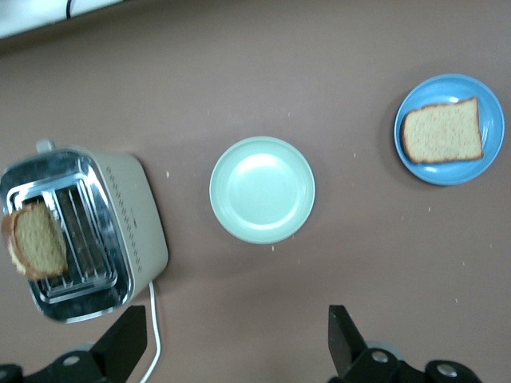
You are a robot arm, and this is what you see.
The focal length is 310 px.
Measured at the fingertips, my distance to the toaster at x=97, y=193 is 35.0 centimeters.
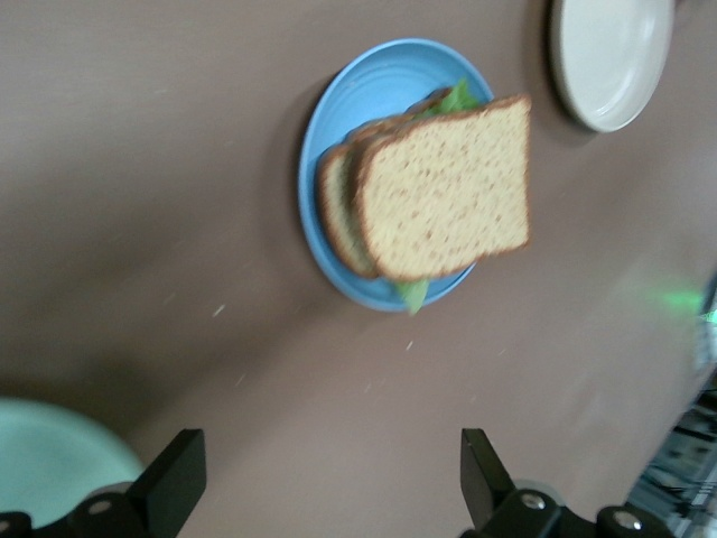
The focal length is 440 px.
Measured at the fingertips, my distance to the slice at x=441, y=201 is 19.3 centimeters.
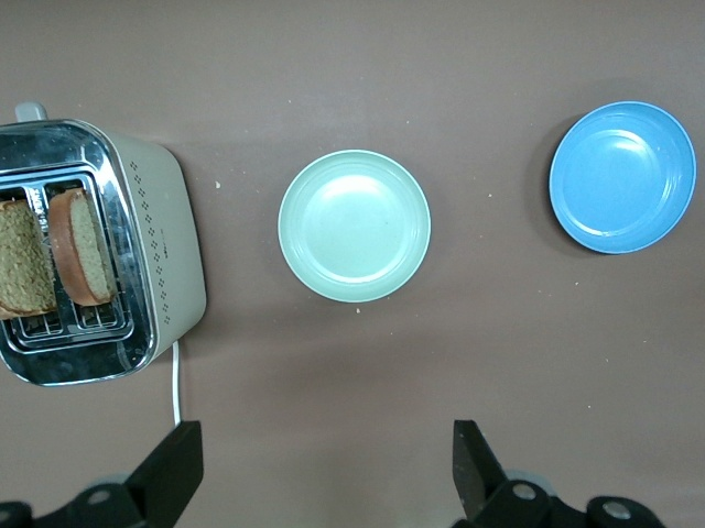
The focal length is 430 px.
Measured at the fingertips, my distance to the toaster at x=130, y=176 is 35.0 centimeters.
